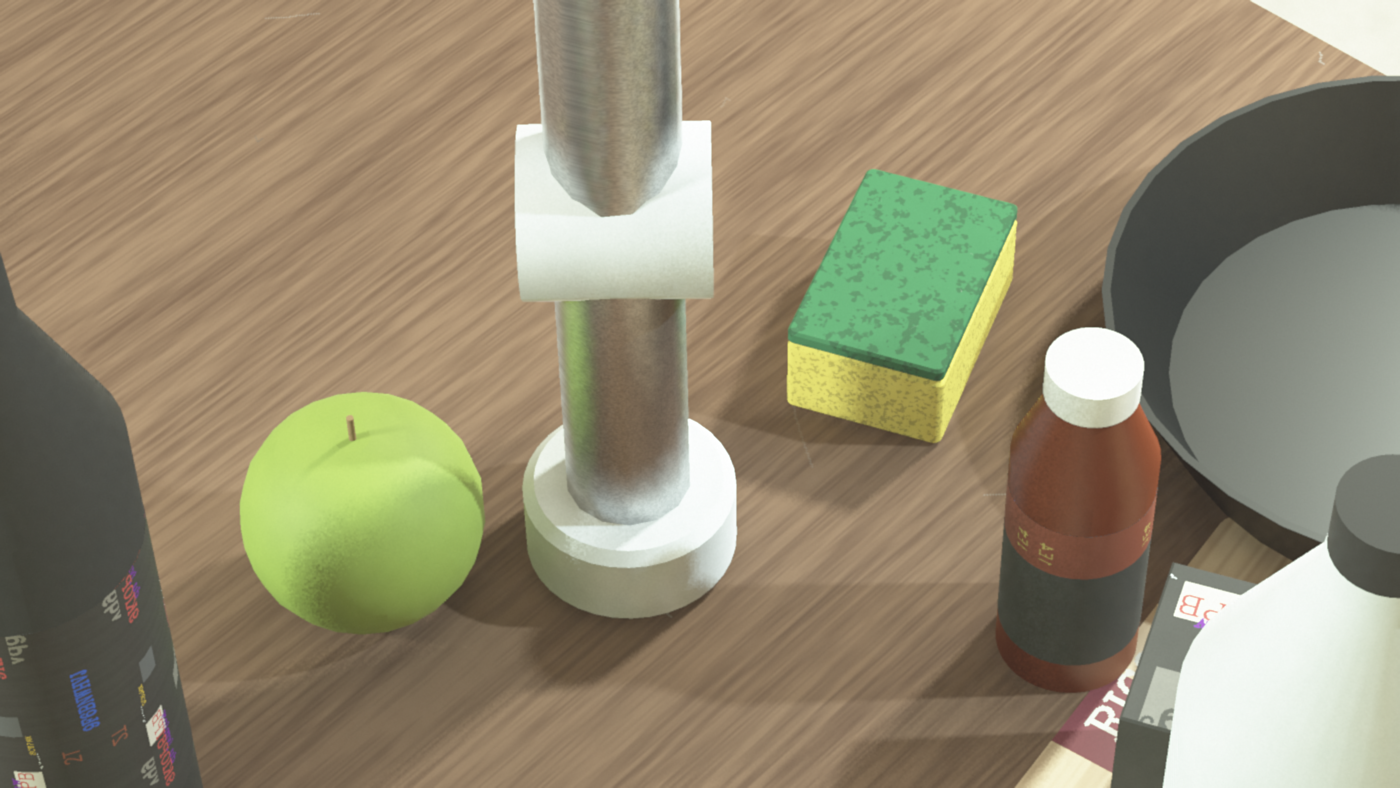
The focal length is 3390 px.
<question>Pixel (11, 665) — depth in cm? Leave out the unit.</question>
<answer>97.0</answer>
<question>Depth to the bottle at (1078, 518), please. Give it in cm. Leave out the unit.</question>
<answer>106.2</answer>
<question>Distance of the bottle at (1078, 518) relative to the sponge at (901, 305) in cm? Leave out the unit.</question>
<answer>15.8</answer>
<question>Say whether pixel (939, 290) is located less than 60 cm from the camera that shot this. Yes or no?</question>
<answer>no</answer>
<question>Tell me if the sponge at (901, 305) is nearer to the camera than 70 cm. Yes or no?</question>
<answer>no</answer>
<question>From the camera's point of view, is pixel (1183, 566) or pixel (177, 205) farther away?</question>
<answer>pixel (177, 205)</answer>
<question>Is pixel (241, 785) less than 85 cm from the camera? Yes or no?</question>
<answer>no</answer>
